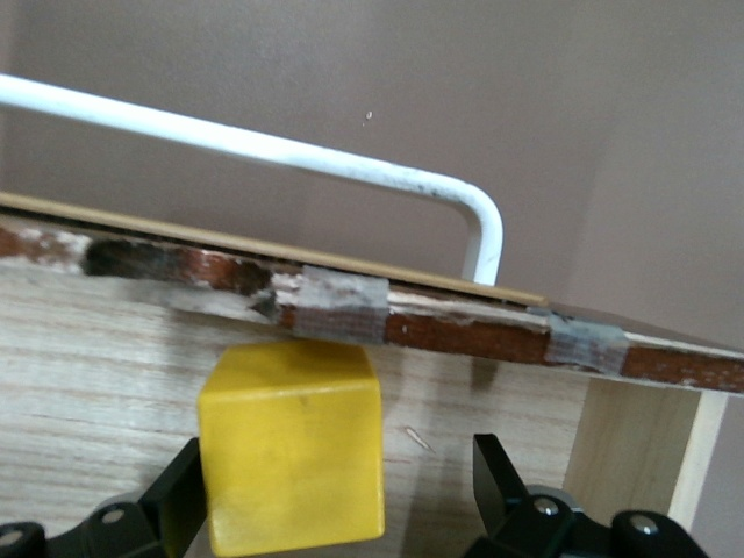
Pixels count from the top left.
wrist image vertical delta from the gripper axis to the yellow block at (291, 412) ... up by 31 mm
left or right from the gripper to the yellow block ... left
